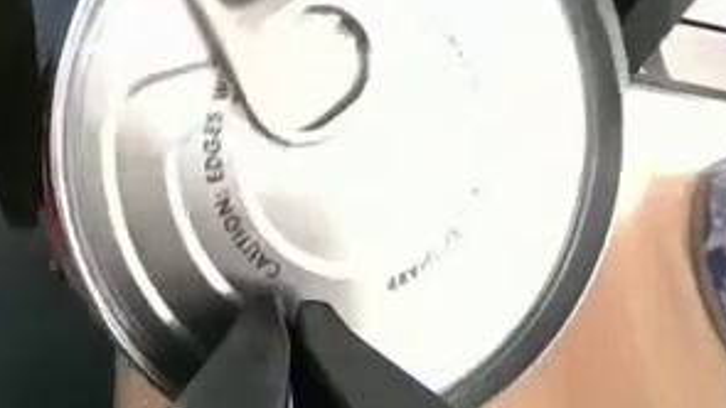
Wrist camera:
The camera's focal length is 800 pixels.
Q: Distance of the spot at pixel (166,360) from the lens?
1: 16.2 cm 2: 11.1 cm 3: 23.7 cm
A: 2
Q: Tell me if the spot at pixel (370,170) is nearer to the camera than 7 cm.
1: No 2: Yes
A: 1
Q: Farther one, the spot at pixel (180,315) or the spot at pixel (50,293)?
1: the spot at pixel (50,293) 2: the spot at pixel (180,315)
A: 1
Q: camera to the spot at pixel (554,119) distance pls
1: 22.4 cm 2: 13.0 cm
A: 2
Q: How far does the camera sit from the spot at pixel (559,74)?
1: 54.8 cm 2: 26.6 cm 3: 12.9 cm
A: 3
